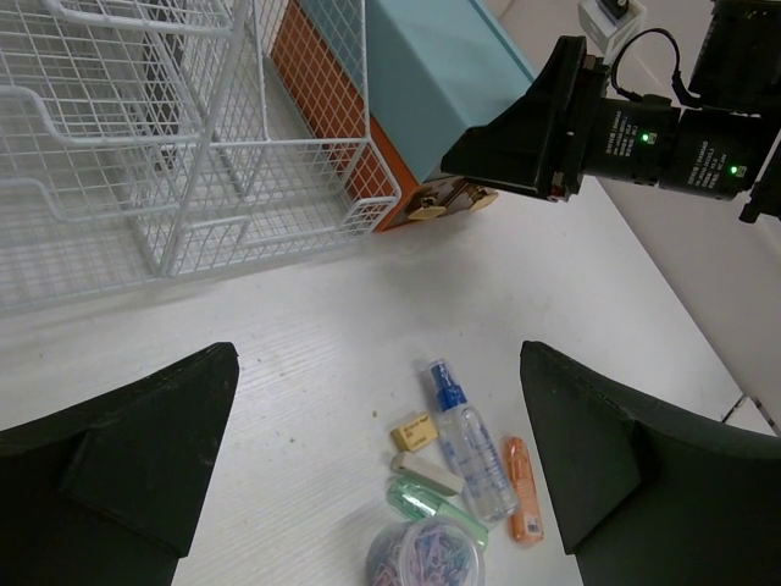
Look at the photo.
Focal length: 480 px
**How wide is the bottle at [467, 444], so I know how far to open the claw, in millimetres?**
38 millimetres

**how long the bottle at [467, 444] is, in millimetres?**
130 millimetres

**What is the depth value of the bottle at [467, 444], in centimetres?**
38.0 centimetres

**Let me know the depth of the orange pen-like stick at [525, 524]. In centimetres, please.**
38.2 centimetres

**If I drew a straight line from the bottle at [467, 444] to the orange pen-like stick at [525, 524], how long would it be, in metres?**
0.080 metres

